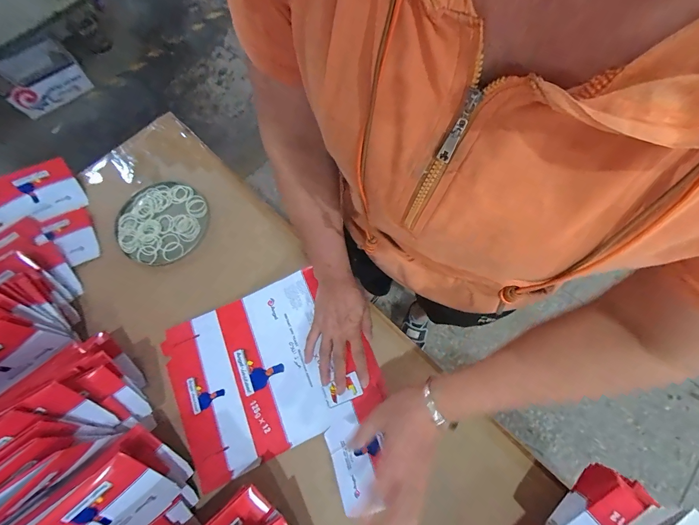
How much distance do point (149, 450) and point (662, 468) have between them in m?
1.444

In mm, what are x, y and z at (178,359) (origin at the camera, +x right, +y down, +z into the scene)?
(-276, 156, 506)

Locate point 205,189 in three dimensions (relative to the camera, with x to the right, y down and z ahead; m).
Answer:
(-0.284, -0.144, 0.618)

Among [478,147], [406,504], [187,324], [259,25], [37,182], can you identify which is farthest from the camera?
[37,182]

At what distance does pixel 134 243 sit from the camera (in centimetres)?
57.0

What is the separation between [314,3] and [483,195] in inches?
5.28

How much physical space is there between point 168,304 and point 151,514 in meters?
0.297

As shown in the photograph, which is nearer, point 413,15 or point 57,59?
point 413,15

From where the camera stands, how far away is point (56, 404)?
0.364m

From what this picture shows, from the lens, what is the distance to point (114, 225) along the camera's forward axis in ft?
1.952

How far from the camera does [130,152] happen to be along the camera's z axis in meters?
0.625

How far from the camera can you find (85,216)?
60.2 centimetres

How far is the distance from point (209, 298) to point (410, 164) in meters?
0.464

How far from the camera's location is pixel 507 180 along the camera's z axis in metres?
0.164

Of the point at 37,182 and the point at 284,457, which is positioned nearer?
the point at 284,457

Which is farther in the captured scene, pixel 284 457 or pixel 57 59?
pixel 57 59

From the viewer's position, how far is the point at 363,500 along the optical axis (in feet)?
1.346

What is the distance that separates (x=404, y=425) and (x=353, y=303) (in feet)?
0.555

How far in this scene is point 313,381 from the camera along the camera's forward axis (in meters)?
0.482

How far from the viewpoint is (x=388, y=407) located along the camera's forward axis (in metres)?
0.359

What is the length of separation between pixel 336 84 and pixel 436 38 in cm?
5.7

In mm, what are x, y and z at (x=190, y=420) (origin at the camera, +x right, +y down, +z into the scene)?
(-242, 240, 476)

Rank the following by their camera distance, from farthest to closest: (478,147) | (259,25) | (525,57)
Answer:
(259,25) → (478,147) → (525,57)
